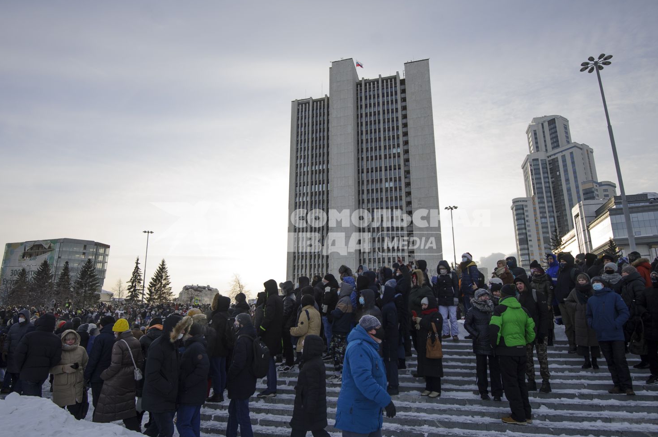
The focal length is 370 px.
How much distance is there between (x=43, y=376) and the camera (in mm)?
6459

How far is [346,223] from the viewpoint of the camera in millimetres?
77892

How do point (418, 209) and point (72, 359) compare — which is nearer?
point (72, 359)

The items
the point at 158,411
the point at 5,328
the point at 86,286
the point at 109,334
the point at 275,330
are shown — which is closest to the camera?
the point at 158,411

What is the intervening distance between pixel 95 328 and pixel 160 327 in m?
2.80

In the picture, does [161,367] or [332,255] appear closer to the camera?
[161,367]

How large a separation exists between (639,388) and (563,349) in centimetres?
225

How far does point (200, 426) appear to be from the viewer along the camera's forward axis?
6863 mm

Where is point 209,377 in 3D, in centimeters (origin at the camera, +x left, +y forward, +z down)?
(226, 685, 302)

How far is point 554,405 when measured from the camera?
20.9ft

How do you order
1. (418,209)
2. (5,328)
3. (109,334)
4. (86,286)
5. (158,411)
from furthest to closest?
(418,209), (86,286), (5,328), (109,334), (158,411)

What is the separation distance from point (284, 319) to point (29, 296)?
216 feet

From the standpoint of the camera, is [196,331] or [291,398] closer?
[196,331]

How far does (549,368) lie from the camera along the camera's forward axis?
26.2 ft

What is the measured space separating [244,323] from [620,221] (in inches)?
3416

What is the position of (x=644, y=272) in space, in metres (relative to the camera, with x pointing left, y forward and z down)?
(-7.23, 8.67, 1.27)

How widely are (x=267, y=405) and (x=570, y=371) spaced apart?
6.28 meters

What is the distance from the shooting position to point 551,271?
10.5 m

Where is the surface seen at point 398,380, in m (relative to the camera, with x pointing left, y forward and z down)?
(-1.47, 7.72, 3.43)

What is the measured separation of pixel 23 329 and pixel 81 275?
2682 inches

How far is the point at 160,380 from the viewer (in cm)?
493

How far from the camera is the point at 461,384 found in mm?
7597

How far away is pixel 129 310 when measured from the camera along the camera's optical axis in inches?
1711
